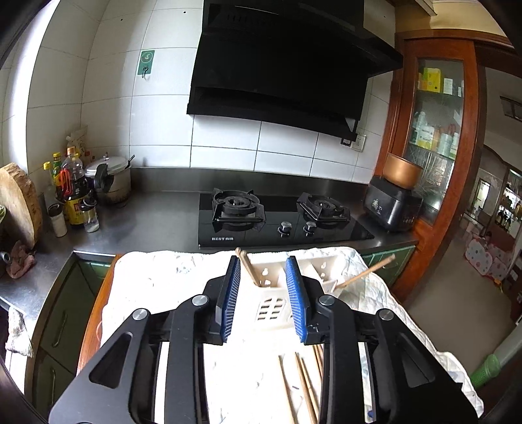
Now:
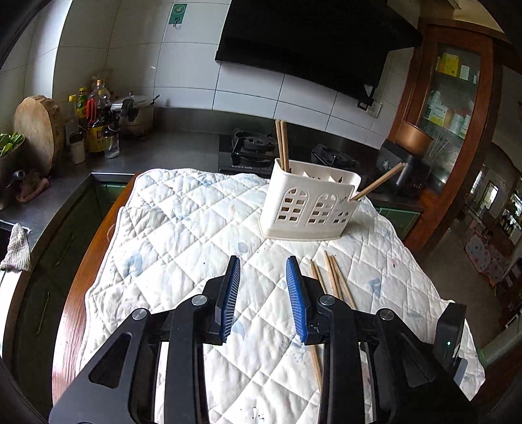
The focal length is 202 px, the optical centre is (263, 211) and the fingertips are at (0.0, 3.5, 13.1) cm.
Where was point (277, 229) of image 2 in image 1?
[258, 328]
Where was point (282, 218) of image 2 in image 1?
[261, 319]
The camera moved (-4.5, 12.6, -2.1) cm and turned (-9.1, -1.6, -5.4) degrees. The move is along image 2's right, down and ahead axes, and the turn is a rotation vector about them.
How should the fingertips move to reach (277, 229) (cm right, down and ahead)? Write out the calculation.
Same point in image 1: (258, 328)
Lens distortion: too large to triangulate
Depth ~ 38.8 cm
Right of the camera = (x - centre x) * depth / focal length = (277 - 263) * 38.8 / 202 = 2.7 cm
Down from the camera = (y - centre y) * depth / focal length = (229 - 211) * 38.8 / 202 = 3.5 cm
Offset = (right, down, depth) - fingertips = (2.7, 3.5, 38.8) - (0.0, 3.5, 13.1) = (2.7, 0.0, 25.7) cm
Between the fingers? no
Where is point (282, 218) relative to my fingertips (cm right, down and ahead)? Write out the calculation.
Same point in image 1: (261, 319)
Lens distortion: too large to triangulate
Depth ~ 37.6 cm
Right of the camera = (x - centre x) * depth / focal length = (282 - 263) * 37.6 / 202 = 3.5 cm
Down from the camera = (y - centre y) * depth / focal length = (218 - 211) * 37.6 / 202 = 1.3 cm
Offset = (right, down, depth) - fingertips = (3.5, 1.3, 37.6) - (0.0, 3.5, 13.1) = (3.5, -2.2, 24.5) cm
Between the fingers? no
